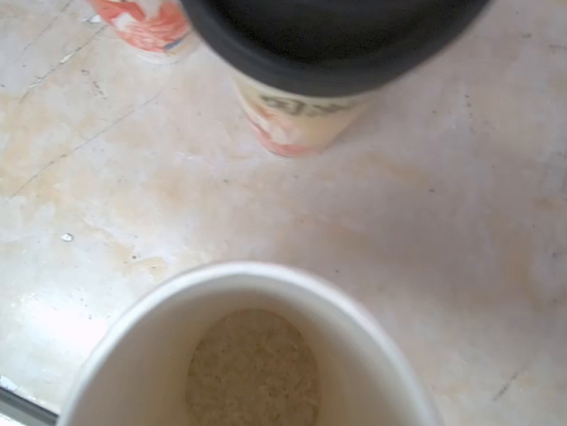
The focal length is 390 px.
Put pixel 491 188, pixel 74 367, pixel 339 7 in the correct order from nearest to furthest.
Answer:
pixel 339 7, pixel 74 367, pixel 491 188

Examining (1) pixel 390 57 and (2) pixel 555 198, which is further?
(2) pixel 555 198

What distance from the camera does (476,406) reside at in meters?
0.271

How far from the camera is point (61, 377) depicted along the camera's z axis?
251mm

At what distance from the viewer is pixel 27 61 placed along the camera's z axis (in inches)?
10.40

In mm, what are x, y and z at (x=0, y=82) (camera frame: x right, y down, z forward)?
(-201, -86, 262)

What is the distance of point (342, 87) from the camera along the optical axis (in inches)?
3.94

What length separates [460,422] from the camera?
0.270 m

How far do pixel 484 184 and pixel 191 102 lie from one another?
0.204m

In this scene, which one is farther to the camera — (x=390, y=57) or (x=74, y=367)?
(x=74, y=367)

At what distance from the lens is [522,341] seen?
27.6 centimetres

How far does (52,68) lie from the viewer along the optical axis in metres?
0.265

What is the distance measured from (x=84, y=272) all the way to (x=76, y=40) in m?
0.152

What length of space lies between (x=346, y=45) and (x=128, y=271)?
217mm

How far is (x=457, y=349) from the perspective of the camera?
0.272 metres

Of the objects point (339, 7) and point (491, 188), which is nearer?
point (339, 7)

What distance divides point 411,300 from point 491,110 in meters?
0.131

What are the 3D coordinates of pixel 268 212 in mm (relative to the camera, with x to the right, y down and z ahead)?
(-11, 0, 269)

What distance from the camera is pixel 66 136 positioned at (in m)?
0.262

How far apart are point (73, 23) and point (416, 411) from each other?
304 millimetres

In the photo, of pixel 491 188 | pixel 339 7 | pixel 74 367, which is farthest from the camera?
pixel 491 188

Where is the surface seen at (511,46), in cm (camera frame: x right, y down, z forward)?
(15.1, -10.3, 28.8)

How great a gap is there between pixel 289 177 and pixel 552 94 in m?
0.183
